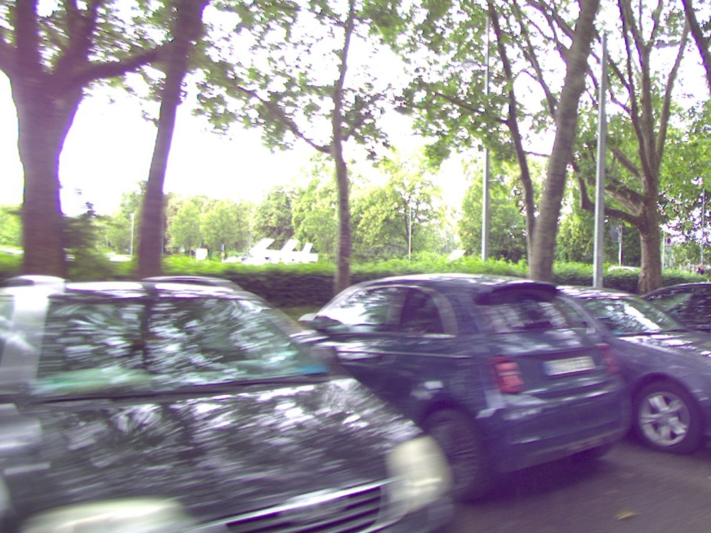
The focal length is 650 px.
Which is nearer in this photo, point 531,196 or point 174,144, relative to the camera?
point 174,144

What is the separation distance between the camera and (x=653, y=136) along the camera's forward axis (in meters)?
23.8

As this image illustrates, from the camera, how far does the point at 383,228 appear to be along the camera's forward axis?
72361mm

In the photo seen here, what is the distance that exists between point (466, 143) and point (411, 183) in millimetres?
41535

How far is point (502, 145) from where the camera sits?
2731 centimetres

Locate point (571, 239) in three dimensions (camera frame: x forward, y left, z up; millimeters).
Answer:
(50037, -17391, 2095)

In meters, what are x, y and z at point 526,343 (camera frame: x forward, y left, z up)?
(4.36, -1.19, -0.51)

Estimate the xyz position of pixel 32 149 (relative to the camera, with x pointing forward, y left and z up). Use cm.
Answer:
(1253, 573, 203)

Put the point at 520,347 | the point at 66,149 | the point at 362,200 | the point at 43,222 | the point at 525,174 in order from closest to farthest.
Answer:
the point at 520,347, the point at 43,222, the point at 66,149, the point at 525,174, the point at 362,200

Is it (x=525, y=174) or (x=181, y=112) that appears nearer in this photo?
(x=181, y=112)

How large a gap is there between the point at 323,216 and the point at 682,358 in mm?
69207

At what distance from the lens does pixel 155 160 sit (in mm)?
6811

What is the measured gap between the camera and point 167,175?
22.7 feet

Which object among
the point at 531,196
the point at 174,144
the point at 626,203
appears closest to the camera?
the point at 174,144

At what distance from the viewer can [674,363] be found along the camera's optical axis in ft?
17.2

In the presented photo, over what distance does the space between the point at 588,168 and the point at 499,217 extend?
31.7 meters

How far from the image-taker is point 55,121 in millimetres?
13470

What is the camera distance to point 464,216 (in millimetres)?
55046

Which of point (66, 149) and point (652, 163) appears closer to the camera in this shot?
point (66, 149)

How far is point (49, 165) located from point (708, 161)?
24.9 meters

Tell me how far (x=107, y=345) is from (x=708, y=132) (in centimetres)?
2925

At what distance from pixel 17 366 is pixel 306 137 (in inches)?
664

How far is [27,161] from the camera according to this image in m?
12.5
